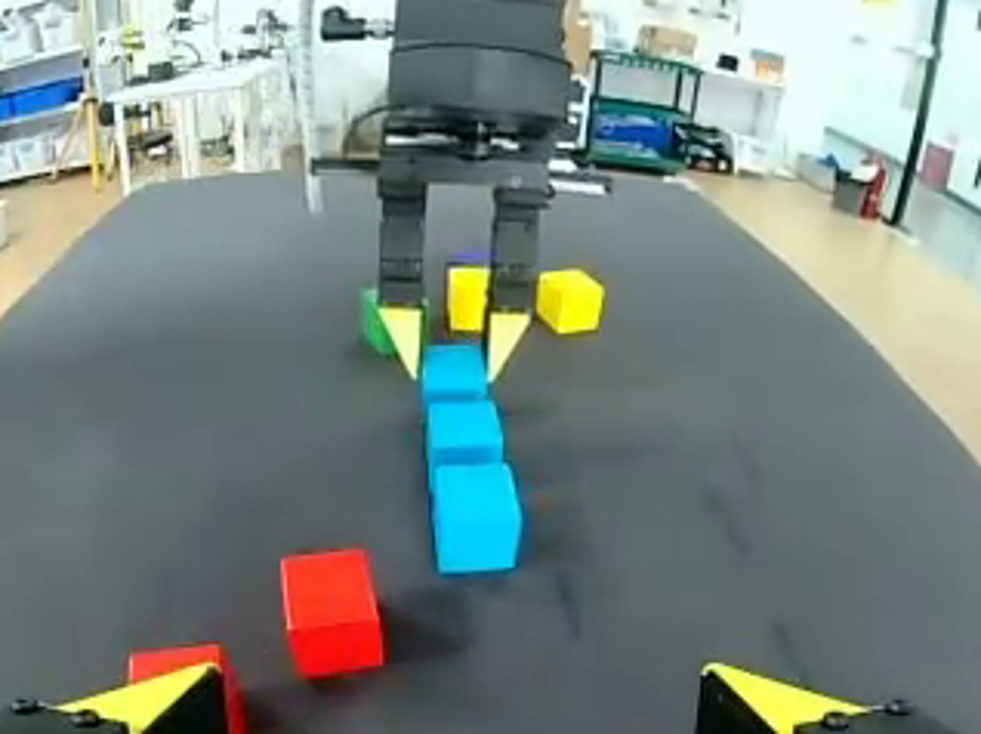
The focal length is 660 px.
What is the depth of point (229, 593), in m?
0.233
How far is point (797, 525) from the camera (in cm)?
28.2
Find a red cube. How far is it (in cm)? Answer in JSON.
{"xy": [325, 590], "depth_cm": 20.3}
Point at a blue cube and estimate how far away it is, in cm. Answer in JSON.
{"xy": [476, 501], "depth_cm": 24.2}
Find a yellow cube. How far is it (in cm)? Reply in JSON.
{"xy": [572, 297], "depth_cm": 39.7}
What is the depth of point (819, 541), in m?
0.274
